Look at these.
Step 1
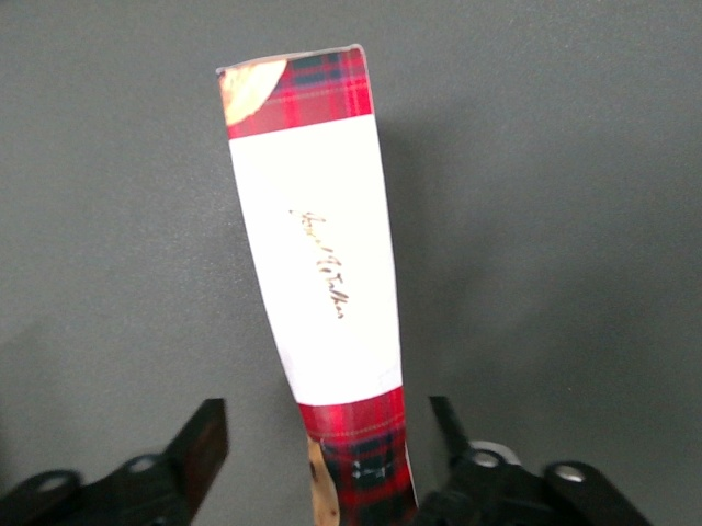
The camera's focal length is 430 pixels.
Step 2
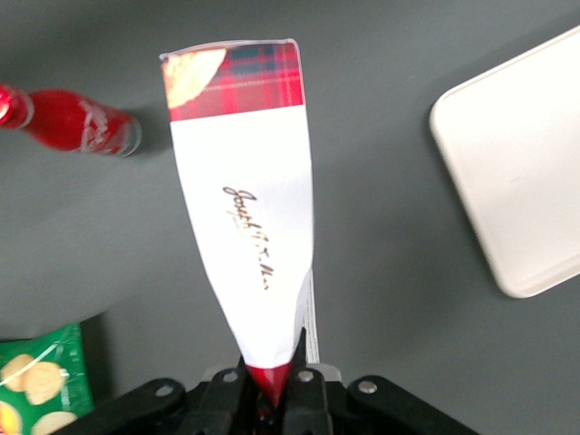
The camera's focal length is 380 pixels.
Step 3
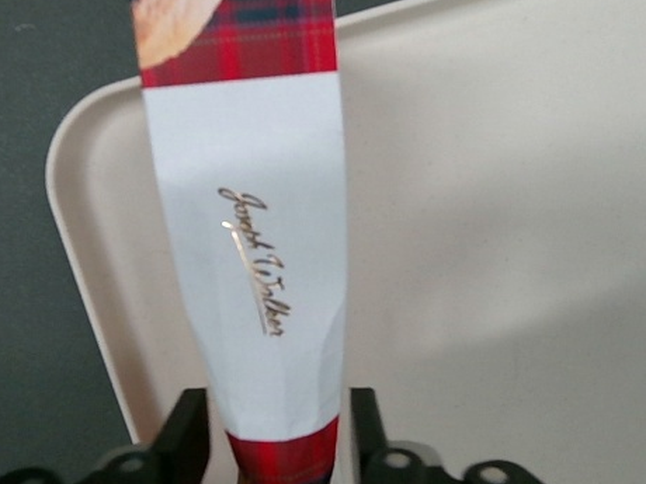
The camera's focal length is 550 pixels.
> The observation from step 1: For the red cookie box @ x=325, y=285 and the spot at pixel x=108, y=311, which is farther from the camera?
The spot at pixel x=108, y=311 is more distant.
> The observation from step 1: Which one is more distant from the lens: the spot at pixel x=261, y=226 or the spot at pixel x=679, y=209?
The spot at pixel x=679, y=209, I'd say.
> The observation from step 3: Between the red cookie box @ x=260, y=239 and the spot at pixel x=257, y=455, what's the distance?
It's about 5.0 cm.
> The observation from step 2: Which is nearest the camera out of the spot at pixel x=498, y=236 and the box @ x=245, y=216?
The closer one is the box @ x=245, y=216.
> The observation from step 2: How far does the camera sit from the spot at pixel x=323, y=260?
Maybe 43.8 cm.
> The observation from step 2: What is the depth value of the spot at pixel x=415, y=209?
Roughly 43.7 cm.
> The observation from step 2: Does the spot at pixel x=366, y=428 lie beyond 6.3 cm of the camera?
Yes
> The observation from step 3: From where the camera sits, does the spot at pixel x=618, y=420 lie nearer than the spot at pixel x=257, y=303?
No
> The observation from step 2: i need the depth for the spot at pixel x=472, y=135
It's 41.6 cm away.
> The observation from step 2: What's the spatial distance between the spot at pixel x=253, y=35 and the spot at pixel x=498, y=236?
roughly 35.5 cm
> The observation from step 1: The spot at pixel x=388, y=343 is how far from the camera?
It's about 11.4 cm away.
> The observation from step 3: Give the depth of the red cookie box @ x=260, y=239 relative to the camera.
Depth: 10.3 cm.
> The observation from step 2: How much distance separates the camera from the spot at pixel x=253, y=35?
It's 41.6 cm away.
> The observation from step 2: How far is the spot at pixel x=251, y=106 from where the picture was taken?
10.7 cm or so.
